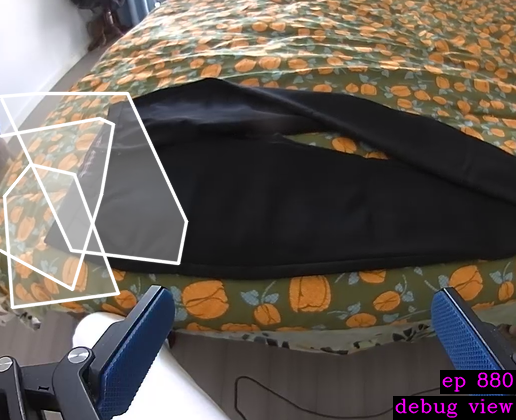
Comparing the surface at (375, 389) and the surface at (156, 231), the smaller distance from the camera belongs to the surface at (156, 231).
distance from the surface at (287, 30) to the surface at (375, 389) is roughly 113.8 centimeters
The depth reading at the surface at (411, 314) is 36.5 centimeters.
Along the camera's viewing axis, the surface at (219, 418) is 29.8 centimeters out.
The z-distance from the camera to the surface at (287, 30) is 89.1 centimeters.
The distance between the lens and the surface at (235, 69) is 72.1 centimeters.
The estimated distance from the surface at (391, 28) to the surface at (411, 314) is 100.9 centimeters.
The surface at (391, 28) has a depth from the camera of 91.4 centimeters.
